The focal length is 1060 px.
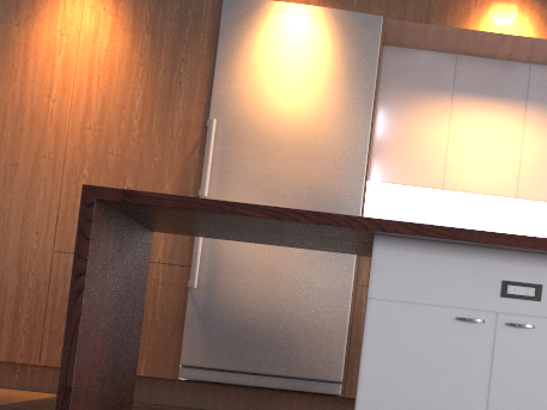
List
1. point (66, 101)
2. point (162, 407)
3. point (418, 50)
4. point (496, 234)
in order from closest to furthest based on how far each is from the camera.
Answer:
point (496, 234)
point (162, 407)
point (66, 101)
point (418, 50)

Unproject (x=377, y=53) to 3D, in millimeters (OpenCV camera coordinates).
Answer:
(620, -901, 6395)

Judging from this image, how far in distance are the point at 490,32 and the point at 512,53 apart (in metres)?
0.40

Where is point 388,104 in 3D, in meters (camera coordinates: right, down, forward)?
(0.74, -0.65, 6.95)

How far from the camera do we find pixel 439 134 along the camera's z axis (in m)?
6.89

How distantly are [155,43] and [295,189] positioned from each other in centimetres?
120

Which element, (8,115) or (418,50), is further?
(418,50)

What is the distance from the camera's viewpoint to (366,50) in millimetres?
6395

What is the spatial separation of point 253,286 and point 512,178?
1.88 meters

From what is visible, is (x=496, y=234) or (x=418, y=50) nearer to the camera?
(x=496, y=234)

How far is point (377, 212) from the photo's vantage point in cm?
709

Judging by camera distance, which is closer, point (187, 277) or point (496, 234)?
point (496, 234)

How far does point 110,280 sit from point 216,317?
180 centimetres

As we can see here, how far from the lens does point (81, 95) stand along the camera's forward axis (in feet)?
21.4

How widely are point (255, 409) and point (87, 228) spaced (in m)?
2.46

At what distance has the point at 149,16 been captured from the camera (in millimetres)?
6564

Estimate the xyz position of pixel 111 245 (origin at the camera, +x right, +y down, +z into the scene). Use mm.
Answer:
(-653, 172, 4476)

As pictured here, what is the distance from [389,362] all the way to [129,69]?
3.08m

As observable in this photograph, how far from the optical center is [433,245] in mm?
4153

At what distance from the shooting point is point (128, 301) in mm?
4883

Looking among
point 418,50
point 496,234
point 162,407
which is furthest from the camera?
point 418,50

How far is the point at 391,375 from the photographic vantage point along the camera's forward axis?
4.10m

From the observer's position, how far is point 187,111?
647 cm
